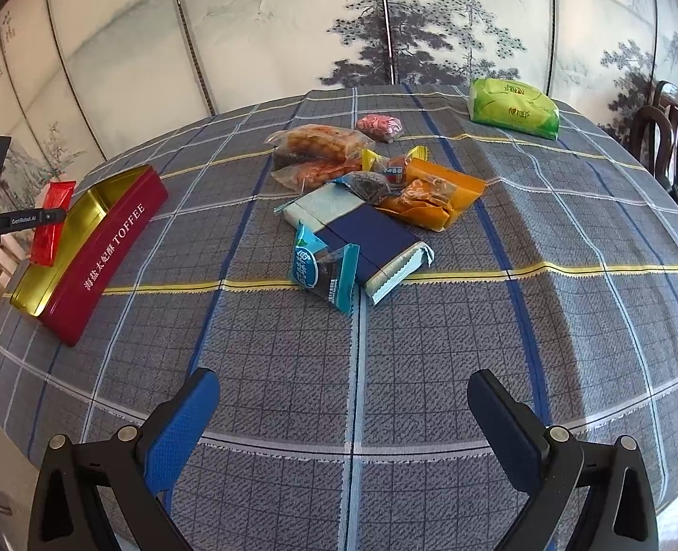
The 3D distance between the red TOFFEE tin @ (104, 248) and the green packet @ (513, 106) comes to 21.0in.
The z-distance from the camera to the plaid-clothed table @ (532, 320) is 6.1in.
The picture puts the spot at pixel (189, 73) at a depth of 23.0in.
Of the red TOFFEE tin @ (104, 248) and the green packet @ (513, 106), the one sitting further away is the green packet.
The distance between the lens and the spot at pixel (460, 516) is 3.8in.
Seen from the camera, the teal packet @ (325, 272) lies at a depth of 6.7in.
